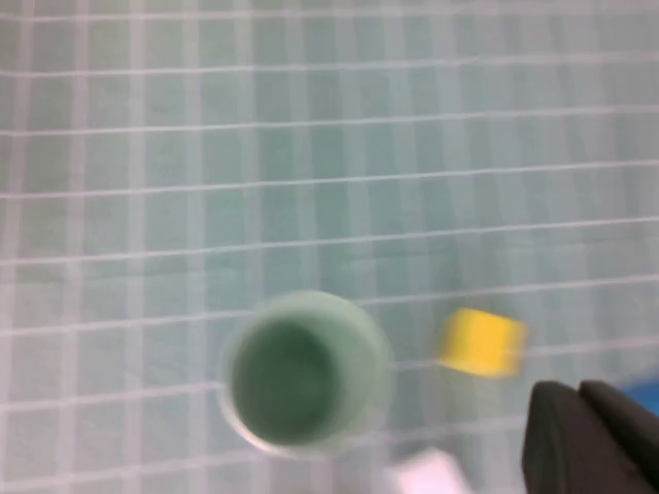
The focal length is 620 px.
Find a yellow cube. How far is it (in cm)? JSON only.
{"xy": [484, 342], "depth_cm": 43.0}
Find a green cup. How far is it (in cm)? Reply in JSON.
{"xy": [307, 375], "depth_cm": 41.9}
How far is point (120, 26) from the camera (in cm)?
48.8
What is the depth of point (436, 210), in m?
0.487
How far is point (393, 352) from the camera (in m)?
0.452
